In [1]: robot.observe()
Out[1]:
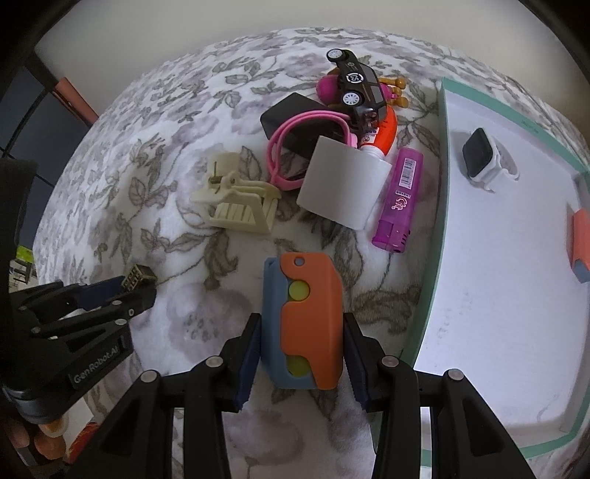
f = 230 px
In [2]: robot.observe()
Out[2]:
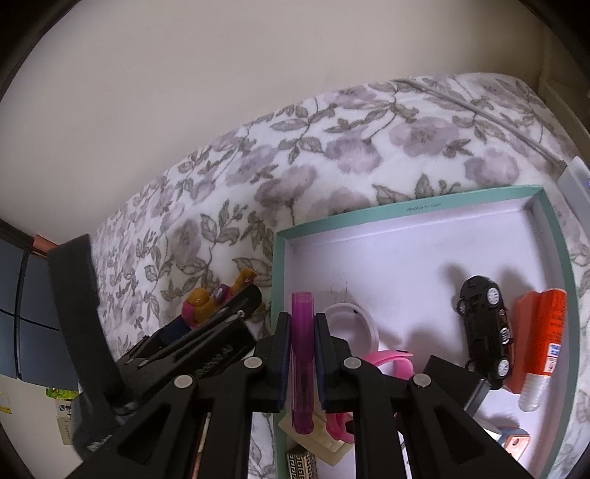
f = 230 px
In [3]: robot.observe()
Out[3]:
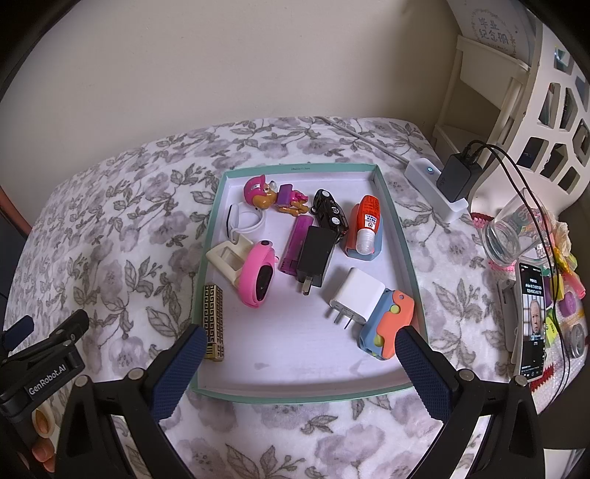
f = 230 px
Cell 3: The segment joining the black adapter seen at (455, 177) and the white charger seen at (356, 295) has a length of 219mm.
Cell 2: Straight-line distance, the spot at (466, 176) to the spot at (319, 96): 230mm.
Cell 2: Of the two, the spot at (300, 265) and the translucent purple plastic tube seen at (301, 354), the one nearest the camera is the translucent purple plastic tube seen at (301, 354).
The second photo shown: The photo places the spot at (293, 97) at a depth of 279mm.
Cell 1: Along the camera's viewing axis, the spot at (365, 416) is 106mm out.
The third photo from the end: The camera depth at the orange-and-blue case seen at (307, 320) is 106mm.
